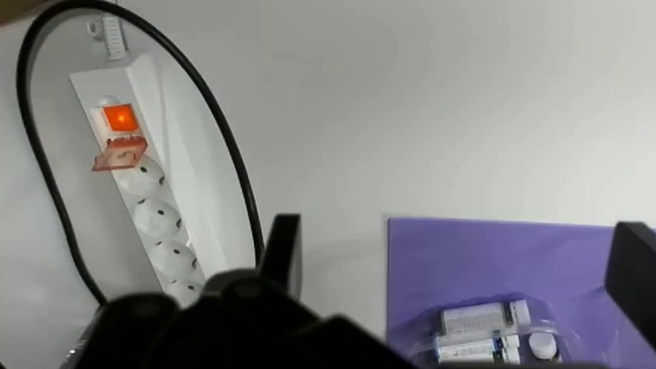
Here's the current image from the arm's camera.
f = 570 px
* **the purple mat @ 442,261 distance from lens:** 19.3 inches
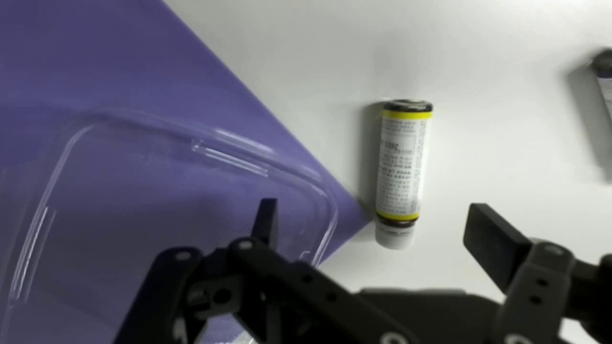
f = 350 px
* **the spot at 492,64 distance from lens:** 7.1 inches
